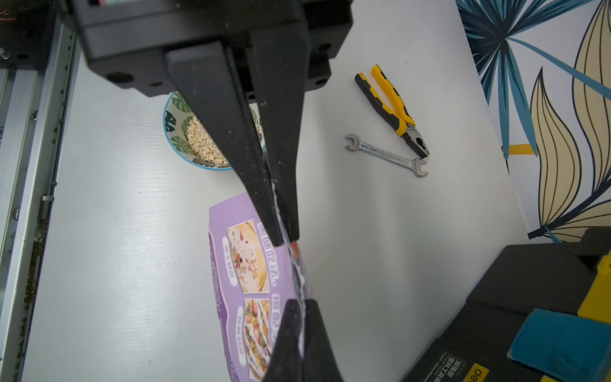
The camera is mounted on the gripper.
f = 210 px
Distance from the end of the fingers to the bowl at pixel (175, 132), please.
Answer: 0.245 m.
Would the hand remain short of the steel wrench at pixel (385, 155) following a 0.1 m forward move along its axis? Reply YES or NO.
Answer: YES.
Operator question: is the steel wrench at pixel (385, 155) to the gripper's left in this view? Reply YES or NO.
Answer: NO.
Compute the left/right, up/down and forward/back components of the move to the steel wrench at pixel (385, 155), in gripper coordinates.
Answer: 0.138 m right; 0.026 m down; 0.279 m forward.
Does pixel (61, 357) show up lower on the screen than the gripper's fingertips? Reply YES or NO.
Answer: YES.
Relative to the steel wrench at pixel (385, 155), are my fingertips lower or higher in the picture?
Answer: Lower.
